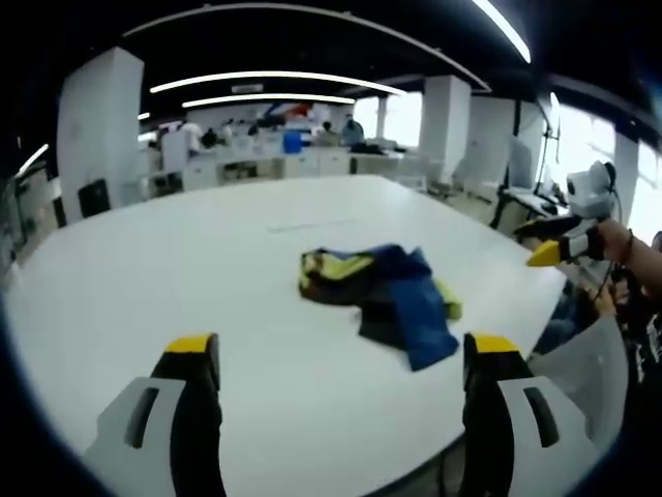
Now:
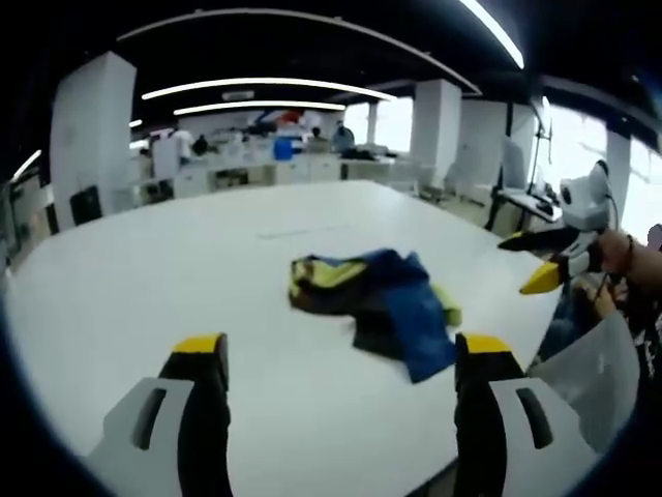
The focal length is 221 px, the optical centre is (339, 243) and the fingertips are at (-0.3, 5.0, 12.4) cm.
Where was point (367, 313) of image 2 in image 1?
[373, 305]
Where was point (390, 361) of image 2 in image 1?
[393, 350]
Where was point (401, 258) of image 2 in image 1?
[406, 253]
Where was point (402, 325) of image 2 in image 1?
[405, 317]
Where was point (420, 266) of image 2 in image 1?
[423, 261]
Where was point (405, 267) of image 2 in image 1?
[410, 262]
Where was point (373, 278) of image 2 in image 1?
[379, 271]
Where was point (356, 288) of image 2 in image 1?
[363, 280]
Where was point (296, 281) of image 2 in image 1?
[306, 272]
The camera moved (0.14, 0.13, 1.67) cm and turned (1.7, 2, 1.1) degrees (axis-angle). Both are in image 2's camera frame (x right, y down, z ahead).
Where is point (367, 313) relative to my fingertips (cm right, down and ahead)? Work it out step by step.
Same point in image 1: (373, 305)
Lens distortion: small
Without the rotation = (373, 305) rotated by (-1.7, -2, -1.1) degrees = (367, 311)
Disparity in y = 311 - 313 = -2 px, too small to triangulate
Depth by eye ≈ 28.8 cm
Right of the camera ≈ 3.8 cm
Down from the camera ≈ 9.6 cm
Offset = (right, down, depth) - fingertips = (3.8, 9.6, 28.8) - (-0.3, 5.0, 12.4) = (4.1, 4.6, 16.4) cm
If I closed now, would that point be between the fingertips? no
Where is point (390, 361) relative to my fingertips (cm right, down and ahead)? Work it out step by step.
Same point in image 1: (393, 350)
Lens distortion: too large to triangulate
Depth by eye ≈ 24.2 cm
Right of the camera ≈ 6.4 cm
Down from the camera ≈ 14.8 cm
Offset = (right, down, depth) - fingertips = (6.4, 14.8, 24.2) - (-0.3, 5.0, 12.4) = (6.7, 9.8, 11.8) cm
If I closed now, would that point be between the fingertips? no
